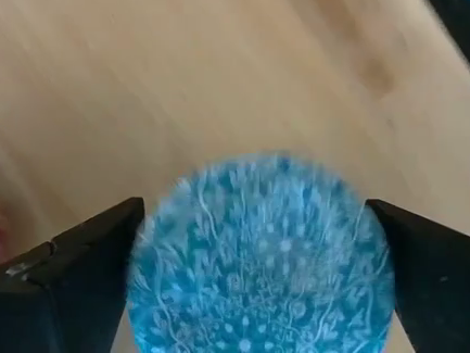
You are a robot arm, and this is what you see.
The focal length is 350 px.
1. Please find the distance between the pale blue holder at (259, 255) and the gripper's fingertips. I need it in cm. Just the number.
3.0
